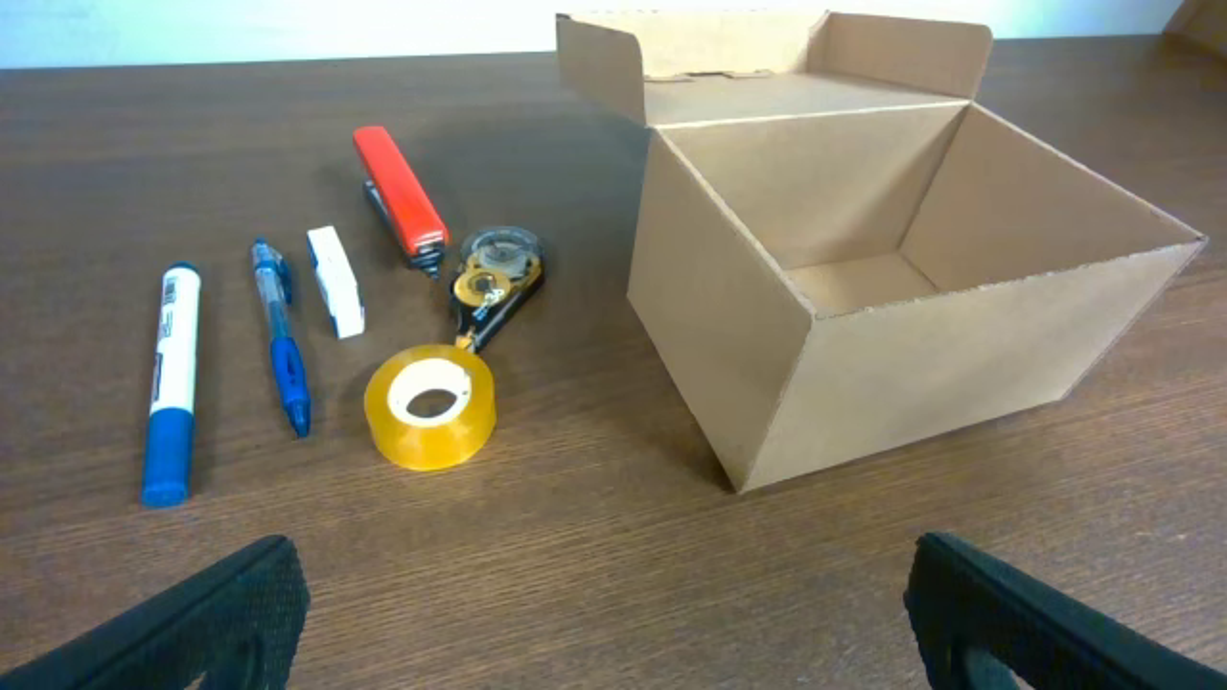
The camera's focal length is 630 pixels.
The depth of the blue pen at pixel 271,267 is 0.322 metres.
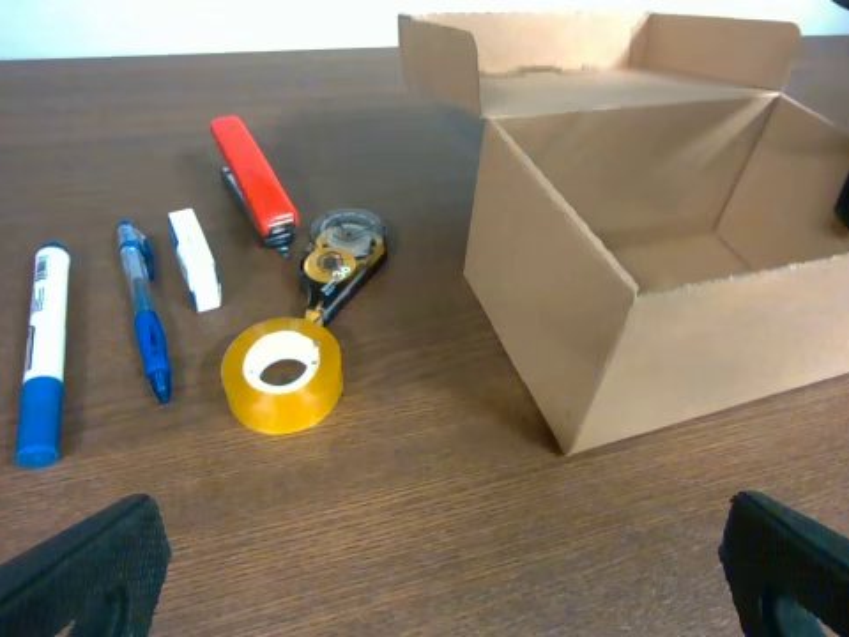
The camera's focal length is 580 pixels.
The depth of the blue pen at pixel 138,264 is 0.313 metres.
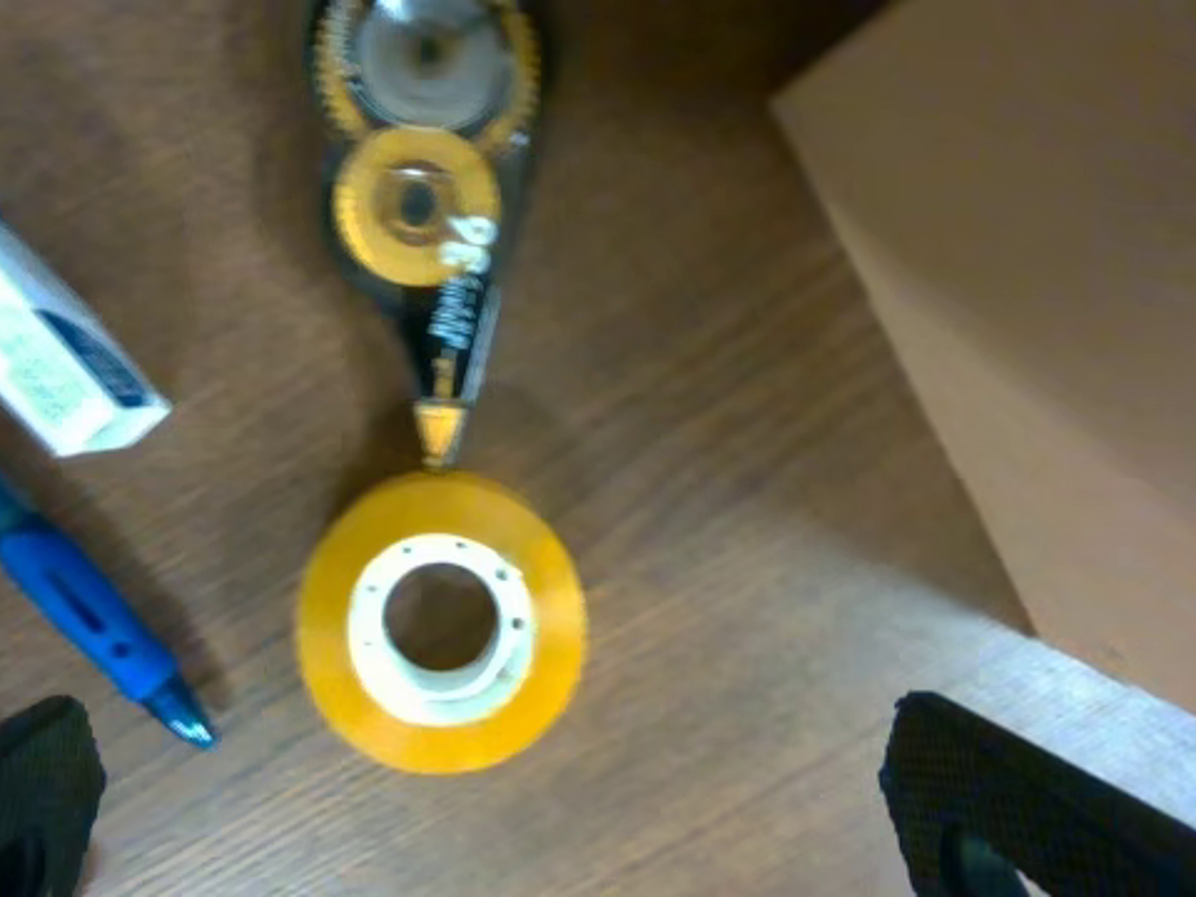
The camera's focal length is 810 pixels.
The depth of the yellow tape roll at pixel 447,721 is 0.152 metres.
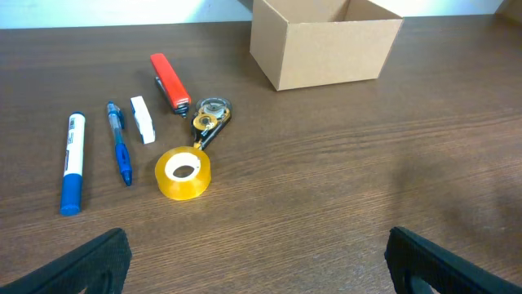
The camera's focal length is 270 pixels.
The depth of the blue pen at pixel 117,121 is 0.313 metres.
